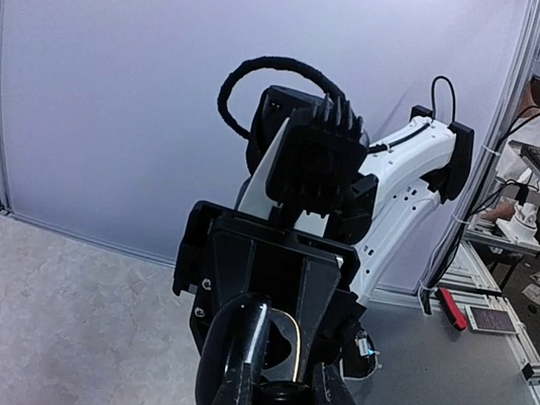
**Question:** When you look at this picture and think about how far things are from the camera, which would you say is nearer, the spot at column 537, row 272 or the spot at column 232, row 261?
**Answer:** spot at column 232, row 261

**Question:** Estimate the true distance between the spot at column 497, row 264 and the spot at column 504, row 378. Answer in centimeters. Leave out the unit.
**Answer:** 100.1

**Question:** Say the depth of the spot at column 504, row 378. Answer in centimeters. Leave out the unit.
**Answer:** 53.8

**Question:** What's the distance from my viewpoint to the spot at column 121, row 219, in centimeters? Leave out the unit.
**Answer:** 71.7

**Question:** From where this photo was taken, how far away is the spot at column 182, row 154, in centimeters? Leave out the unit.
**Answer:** 64.2

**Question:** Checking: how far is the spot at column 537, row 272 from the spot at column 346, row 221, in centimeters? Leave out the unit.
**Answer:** 330.4

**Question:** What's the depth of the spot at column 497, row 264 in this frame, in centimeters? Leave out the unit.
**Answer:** 136.5

